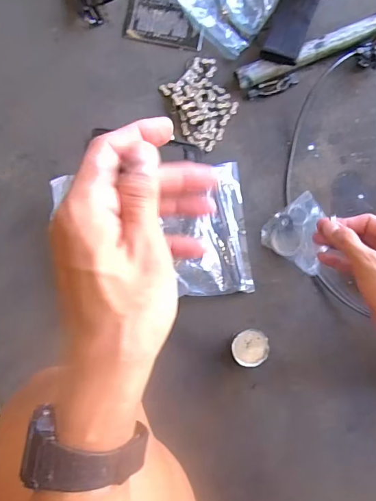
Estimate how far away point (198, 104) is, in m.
0.669
